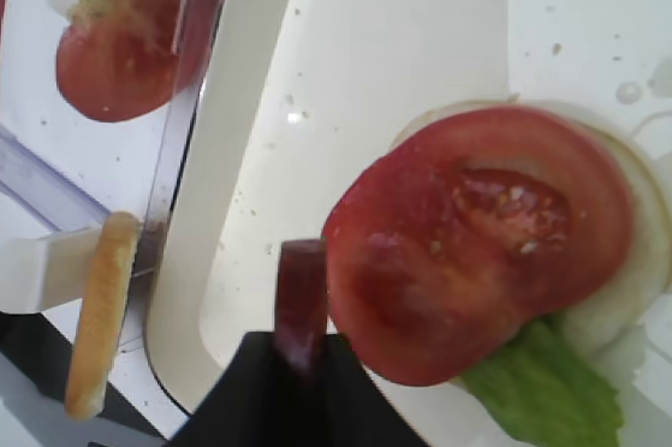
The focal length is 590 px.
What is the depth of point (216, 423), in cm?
8.3
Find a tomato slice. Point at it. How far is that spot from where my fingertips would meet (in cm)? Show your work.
Where the fingertips would meet: at (297, 379), depth ~ 11.9 cm
Tomato slice: at (493, 220), depth ~ 15.9 cm
Forward = object depth - fingertip depth = 15.9 - 11.9 = 4.0 cm
Right of the fingertips ~ 5.3 cm
Down from the fingertips ~ -3.2 cm
Total distance = sqrt(forward**2 + right**2 + down**2) = sqrt(4.0**2 + 5.3**2 + (-3.2)**2) = 7.4 cm
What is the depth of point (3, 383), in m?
0.373
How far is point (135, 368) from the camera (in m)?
0.319
